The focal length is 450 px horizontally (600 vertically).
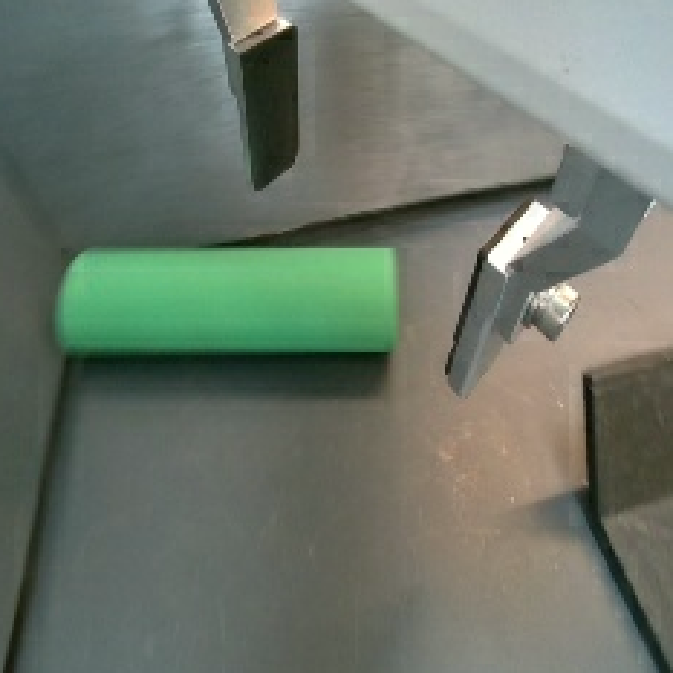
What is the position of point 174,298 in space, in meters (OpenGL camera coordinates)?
(-0.072, 0.012, -0.199)

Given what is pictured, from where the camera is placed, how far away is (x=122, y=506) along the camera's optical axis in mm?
177

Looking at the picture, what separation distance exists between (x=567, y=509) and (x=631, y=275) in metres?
0.12

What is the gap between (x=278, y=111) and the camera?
166mm

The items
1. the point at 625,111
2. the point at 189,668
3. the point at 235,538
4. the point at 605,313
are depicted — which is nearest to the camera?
the point at 625,111

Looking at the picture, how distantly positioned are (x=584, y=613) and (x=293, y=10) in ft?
0.82

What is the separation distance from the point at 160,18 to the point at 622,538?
0.906 ft

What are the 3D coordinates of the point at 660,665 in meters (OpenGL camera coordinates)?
(0.103, -0.079, -0.144)

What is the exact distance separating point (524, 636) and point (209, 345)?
0.15m

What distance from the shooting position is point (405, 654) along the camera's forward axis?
5.84 inches

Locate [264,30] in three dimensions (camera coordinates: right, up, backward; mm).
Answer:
(-25, 78, -153)

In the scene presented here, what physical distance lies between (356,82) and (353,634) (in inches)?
8.15

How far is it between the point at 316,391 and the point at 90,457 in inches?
3.87

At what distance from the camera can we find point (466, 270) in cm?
24.3

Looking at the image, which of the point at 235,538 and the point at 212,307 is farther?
the point at 212,307

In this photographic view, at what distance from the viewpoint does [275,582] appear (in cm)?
16.1

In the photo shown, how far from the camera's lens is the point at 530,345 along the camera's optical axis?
215 mm

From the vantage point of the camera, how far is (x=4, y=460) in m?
0.17

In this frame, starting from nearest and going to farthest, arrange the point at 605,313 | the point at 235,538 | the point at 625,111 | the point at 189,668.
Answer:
the point at 625,111
the point at 189,668
the point at 235,538
the point at 605,313

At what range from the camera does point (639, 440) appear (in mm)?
163

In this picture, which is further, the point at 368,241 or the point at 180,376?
the point at 368,241

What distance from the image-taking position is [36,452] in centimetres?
18.0

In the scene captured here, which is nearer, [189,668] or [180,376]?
[189,668]
